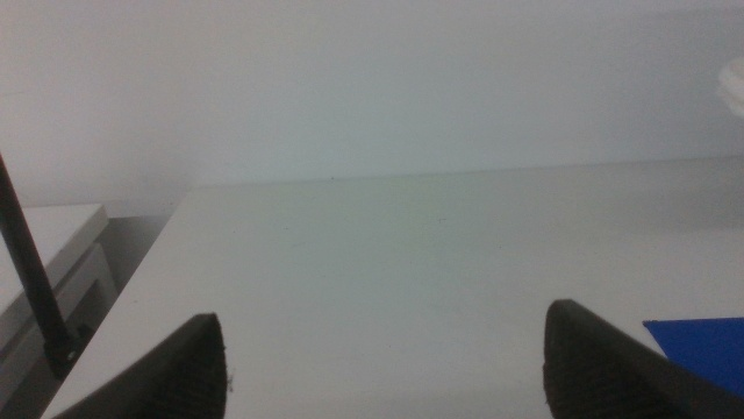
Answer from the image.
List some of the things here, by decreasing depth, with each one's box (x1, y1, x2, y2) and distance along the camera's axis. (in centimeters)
white cabinet: [0, 205, 117, 410], 55.2 cm
black metal pole: [0, 155, 79, 378], 43.6 cm
blue flat object: [643, 318, 744, 397], 34.8 cm

